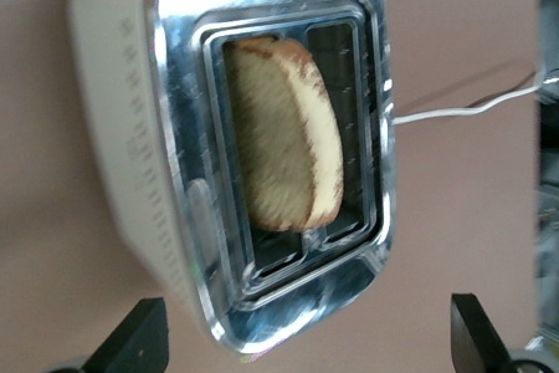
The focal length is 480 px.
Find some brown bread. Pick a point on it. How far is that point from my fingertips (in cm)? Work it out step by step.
Where the fingertips would meet: at (310, 304), depth ≈ 16.4 cm
Brown bread: at (283, 134), depth ≈ 24.2 cm
Ahead = object depth − fingertip depth = 24.2 − 16.4 = 7.8 cm
Right of the fingertips ≈ -1.8 cm
Down from the fingertips ≈ -5.7 cm
Distance = √(ahead² + right² + down²) = √(7.8² + (-1.8)² + (-5.7)²) = 9.8 cm
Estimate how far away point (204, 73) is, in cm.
23.1
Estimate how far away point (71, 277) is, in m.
0.381
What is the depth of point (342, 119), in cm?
31.0
